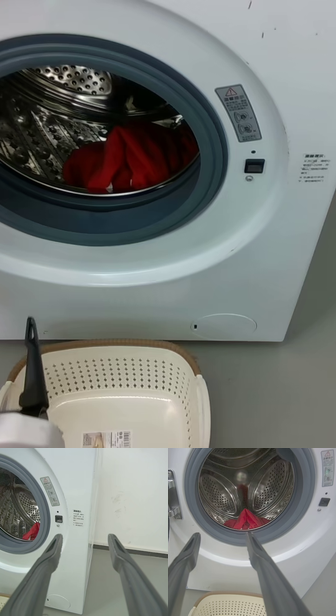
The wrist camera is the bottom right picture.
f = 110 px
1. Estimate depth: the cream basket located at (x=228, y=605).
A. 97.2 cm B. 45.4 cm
B
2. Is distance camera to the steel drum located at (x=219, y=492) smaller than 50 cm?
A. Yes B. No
B
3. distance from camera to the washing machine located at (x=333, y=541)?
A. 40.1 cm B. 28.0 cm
A
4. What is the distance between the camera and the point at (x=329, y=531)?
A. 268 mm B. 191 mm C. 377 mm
C
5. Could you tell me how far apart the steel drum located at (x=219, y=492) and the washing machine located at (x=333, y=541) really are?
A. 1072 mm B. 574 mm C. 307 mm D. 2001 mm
B
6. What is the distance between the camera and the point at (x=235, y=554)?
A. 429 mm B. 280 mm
A
